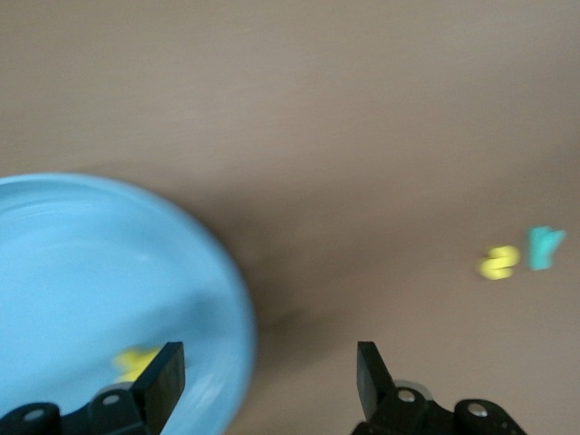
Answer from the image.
Distance from the claw tips to the small yellow letter @ (134, 363) is estimated at 103mm.
Along the tool axis, the blue plate @ (54, 263) sits beyond the tool tip by 37mm.
In the plane normal to the approach direction, the tool must move to align with the blue plate @ (54, 263) by 125mm to the left and 35mm up.
